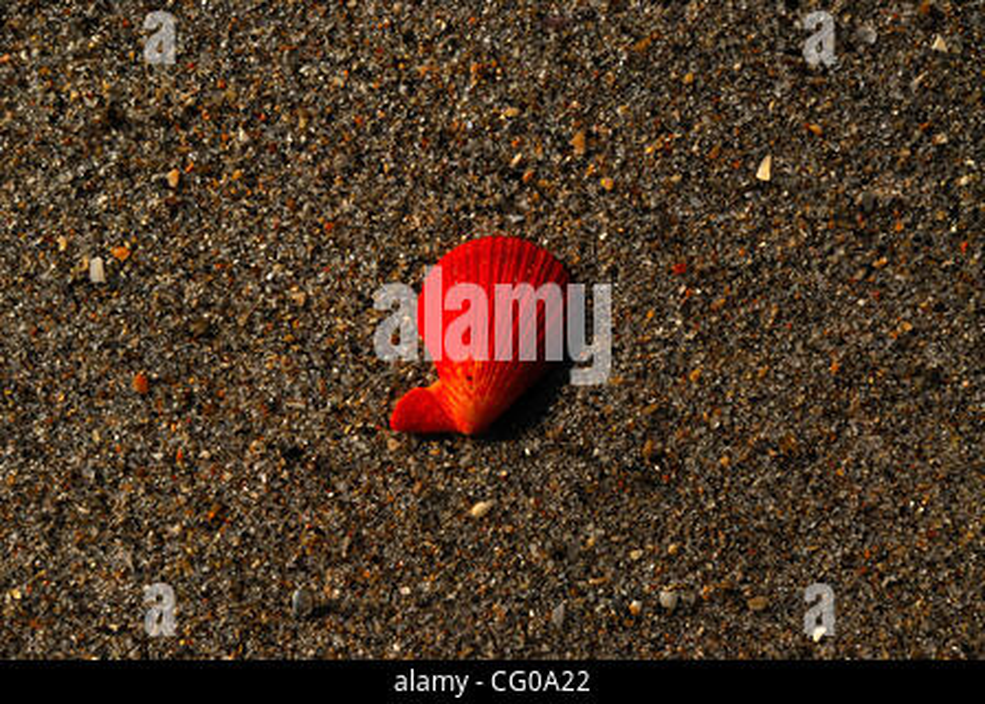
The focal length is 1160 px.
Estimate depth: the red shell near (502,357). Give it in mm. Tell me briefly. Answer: Estimated at 136 millimeters.
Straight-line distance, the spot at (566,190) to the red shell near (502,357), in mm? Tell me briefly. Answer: approx 22 millimeters
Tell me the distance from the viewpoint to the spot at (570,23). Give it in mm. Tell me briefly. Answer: About 139 millimeters.
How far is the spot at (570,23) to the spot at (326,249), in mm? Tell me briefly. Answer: It comes to 40 millimeters.
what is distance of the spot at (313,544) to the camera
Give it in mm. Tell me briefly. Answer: About 139 millimeters.
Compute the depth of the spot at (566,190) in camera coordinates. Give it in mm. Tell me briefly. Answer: Roughly 139 millimeters.
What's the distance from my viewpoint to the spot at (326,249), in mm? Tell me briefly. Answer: About 139 millimeters from the camera.
